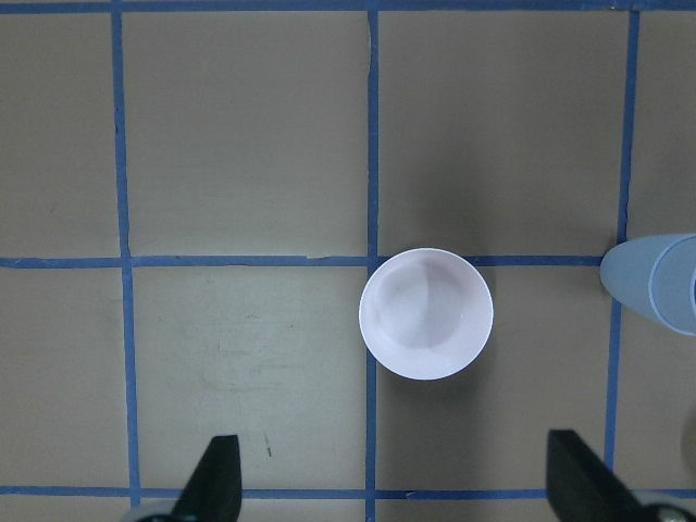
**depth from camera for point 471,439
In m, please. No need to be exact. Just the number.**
0.51

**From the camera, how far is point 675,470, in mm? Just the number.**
507

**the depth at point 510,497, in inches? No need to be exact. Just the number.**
20

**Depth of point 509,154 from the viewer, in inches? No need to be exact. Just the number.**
19

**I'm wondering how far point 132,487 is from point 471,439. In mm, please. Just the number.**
347

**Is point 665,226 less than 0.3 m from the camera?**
no

